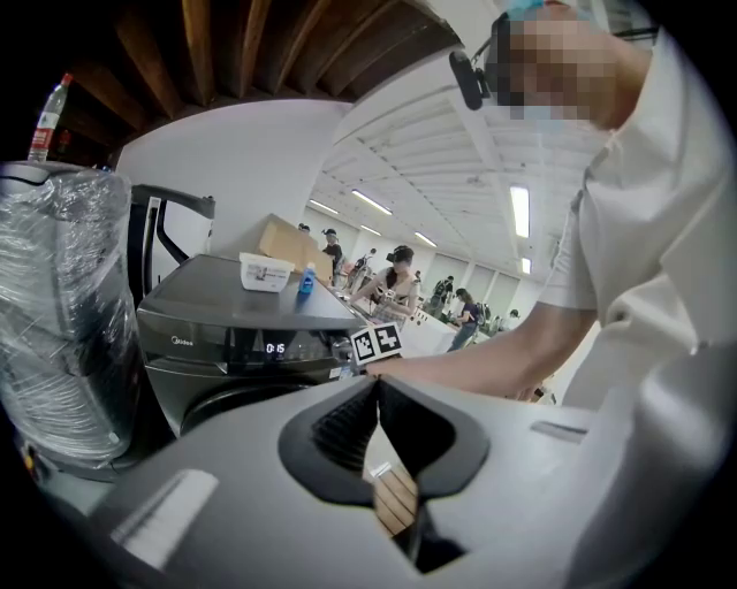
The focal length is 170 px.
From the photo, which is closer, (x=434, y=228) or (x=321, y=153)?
(x=321, y=153)

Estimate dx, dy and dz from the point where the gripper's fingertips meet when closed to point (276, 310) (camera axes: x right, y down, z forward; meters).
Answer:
(-0.263, -0.004, 0.317)

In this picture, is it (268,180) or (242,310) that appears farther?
(268,180)

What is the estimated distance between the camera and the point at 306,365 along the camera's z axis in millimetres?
425

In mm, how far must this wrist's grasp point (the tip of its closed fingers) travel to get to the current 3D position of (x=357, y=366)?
264

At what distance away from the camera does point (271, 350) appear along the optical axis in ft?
1.152

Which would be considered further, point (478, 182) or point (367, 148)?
point (367, 148)

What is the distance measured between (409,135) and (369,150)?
0.864 m

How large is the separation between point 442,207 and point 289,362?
3.785 m

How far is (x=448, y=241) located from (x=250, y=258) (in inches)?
208.71

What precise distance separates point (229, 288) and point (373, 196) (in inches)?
177.82

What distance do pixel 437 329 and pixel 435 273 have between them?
101.69 inches

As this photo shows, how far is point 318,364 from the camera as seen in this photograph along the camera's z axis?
44.9cm

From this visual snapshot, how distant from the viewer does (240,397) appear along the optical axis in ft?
1.002

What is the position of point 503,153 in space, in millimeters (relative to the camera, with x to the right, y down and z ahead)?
(1329, -1404, 1216)

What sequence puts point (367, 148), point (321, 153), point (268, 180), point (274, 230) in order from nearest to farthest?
point (274, 230)
point (268, 180)
point (321, 153)
point (367, 148)

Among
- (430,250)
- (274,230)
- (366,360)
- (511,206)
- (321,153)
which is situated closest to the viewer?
(366,360)

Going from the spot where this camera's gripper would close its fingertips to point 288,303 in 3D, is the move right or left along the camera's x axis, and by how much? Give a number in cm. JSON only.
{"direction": "left", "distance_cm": 26.2}

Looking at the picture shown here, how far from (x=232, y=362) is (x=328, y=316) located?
0.935 ft

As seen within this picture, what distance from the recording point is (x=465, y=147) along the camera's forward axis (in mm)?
1455

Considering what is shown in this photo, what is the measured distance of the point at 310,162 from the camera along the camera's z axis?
143.6 centimetres

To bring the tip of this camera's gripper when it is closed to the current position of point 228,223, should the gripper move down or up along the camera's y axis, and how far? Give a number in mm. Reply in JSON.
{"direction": "up", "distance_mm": 652}

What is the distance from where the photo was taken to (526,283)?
11.744 feet

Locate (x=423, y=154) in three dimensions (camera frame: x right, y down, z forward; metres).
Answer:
(0.686, -1.859, 1.937)

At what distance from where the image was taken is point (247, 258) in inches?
16.49

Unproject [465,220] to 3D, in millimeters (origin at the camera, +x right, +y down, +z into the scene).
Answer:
(1939, -1490, 3205)

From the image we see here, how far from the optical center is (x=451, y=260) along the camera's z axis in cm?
505.4
